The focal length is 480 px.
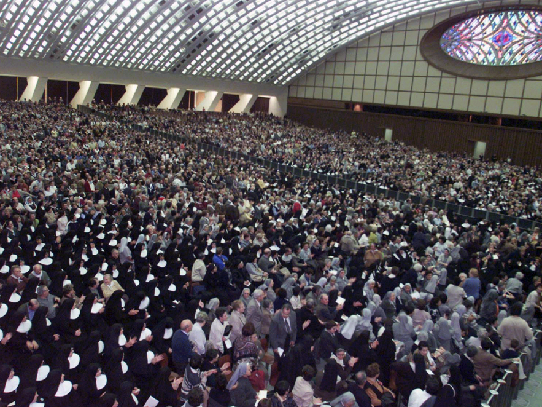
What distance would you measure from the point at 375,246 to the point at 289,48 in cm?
3764

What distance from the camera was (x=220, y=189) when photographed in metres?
17.3

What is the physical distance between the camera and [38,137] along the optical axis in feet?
71.7

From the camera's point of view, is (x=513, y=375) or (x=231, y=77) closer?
(x=513, y=375)

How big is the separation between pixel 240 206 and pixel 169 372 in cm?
961

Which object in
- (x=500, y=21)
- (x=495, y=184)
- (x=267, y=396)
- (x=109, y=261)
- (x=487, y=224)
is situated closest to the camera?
(x=267, y=396)

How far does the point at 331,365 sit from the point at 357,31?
139 feet

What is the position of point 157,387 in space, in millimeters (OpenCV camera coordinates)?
(-1305, 2113, 5485)

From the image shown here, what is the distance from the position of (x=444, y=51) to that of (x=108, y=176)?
3327cm

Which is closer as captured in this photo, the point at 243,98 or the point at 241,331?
the point at 241,331

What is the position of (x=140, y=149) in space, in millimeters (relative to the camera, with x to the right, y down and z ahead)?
(-6042, -2493, 22203)

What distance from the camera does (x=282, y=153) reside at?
3164 cm

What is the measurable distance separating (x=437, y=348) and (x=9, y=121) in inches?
971

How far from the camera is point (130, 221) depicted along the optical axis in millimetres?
12146

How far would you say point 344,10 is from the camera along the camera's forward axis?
38.7 m

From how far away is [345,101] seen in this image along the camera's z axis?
4771cm

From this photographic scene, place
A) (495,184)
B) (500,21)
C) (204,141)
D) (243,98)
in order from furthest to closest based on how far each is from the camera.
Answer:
(243,98) → (500,21) → (204,141) → (495,184)

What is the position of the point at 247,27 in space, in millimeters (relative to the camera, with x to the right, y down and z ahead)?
(-1970, -14455, 39401)

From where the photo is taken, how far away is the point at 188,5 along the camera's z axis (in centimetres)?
3416

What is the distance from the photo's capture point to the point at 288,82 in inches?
2105

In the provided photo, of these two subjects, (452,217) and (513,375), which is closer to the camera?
(513,375)

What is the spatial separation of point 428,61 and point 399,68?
2.95 meters

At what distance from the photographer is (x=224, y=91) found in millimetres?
51564
